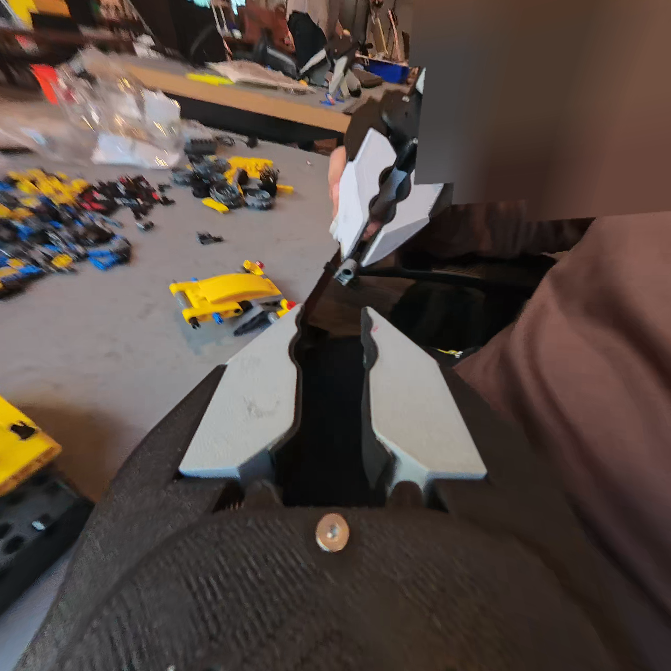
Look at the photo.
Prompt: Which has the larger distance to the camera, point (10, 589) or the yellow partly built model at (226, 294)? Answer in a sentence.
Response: Measured from the camera, the farther of point (10, 589) and the yellow partly built model at (226, 294) is the yellow partly built model at (226, 294).

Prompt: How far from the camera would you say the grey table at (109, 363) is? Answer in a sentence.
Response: The distance between the camera and the grey table at (109, 363) comes out to 7.4 inches.

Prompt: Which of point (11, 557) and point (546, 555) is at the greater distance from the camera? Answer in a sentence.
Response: Ranking point (11, 557) and point (546, 555) by depth, the farther comes out as point (11, 557).

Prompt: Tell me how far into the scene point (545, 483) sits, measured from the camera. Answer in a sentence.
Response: Measured from the camera, point (545, 483) is 2.4 inches away.

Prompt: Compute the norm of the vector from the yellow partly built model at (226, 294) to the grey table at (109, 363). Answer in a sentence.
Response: The vector from the yellow partly built model at (226, 294) to the grey table at (109, 363) has a length of 3.5 inches.

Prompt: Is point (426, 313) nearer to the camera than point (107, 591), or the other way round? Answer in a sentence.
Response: Between point (107, 591) and point (426, 313), the one more in the foreground is point (107, 591).

